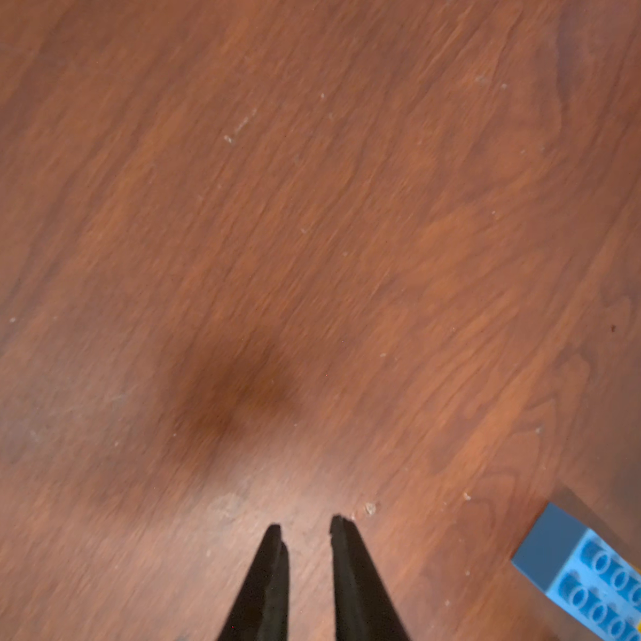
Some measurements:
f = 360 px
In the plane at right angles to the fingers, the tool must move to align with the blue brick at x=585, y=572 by 112 mm to the right and 66 mm down.
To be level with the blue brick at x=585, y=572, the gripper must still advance 27 mm.
